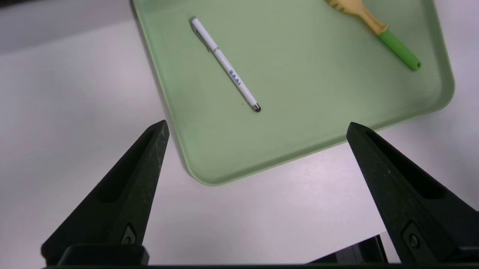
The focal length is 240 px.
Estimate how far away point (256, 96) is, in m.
0.309
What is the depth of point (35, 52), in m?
0.277
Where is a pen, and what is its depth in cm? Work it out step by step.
Location: (224, 63)
Opposite edges: (191, 18), (259, 111)
Span in the image = √((259 - 191)² + (111 - 18)²) = 115 px
Physical span ≈ 14.0 cm
Depth = focal length · physical span / span in the image = 240 · 14.0 / 115 = 29.2 cm
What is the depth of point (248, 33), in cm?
30.6
